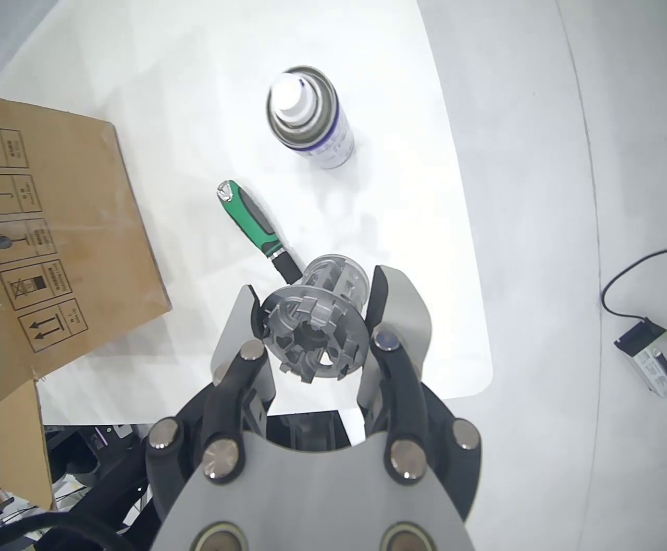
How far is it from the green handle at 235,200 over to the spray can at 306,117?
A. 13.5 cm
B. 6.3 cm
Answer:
A
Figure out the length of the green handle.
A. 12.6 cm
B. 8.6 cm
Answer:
B
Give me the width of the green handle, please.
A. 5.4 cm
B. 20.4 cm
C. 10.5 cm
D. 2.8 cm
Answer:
D
